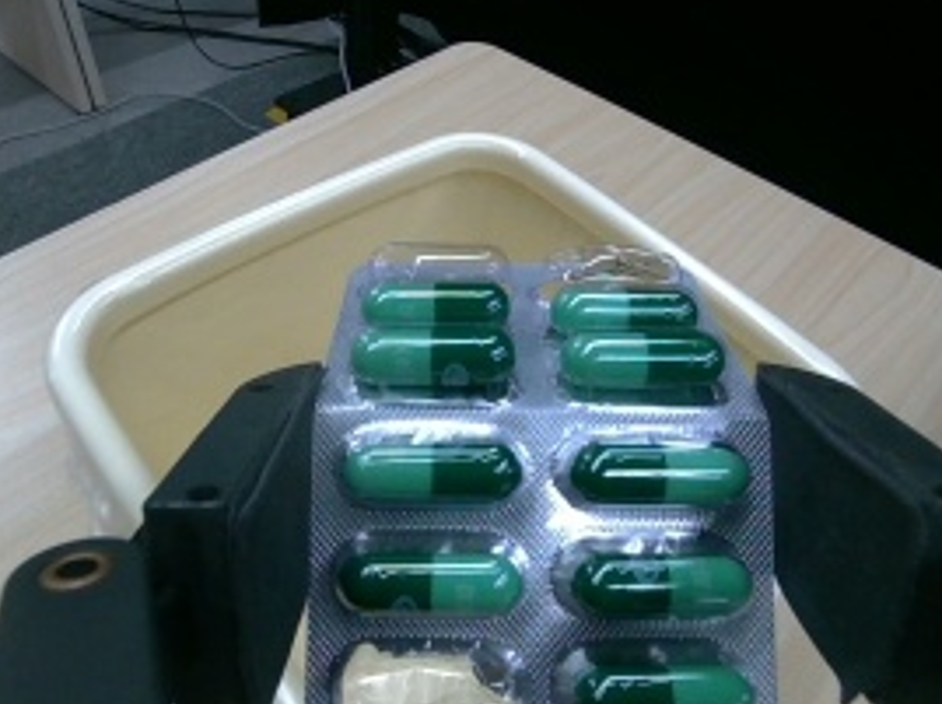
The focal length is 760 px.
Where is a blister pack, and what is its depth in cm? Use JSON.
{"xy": [544, 509], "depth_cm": 8.4}
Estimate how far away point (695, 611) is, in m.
0.081
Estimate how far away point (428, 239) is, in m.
0.258
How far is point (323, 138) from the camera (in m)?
0.497
